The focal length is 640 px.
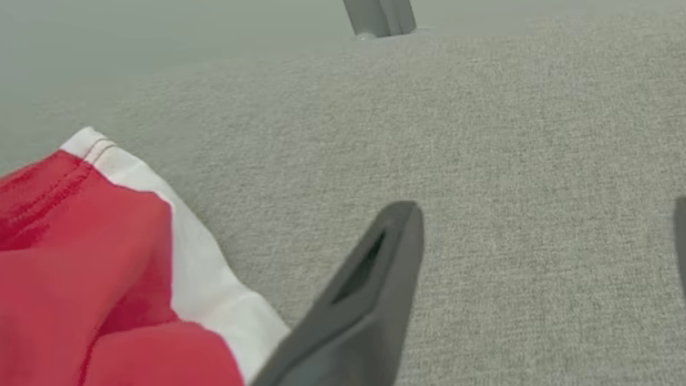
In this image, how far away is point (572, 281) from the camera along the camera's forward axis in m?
0.205

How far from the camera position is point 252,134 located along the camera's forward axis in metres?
0.346

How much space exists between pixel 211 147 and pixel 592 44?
0.683 feet

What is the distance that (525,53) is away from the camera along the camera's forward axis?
344 mm

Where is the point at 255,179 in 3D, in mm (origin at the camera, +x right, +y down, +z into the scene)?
(-38, -6, 308)

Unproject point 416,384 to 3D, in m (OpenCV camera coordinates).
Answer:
(0.022, 0.059, 0.198)

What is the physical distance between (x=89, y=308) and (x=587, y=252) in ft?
0.489

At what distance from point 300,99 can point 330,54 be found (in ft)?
0.219

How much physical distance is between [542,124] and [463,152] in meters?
0.039

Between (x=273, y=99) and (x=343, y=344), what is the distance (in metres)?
0.306

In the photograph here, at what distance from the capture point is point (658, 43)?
31.4 centimetres

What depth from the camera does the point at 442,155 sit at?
0.922 ft

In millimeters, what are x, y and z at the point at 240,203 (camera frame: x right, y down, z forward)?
(-42, 5, 297)

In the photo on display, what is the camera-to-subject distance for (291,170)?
1.008 feet

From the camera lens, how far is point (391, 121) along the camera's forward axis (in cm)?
31.8

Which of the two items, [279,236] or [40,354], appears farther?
[279,236]

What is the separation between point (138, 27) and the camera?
817 millimetres

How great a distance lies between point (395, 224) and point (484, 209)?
0.489ft

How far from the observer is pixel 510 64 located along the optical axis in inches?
13.25
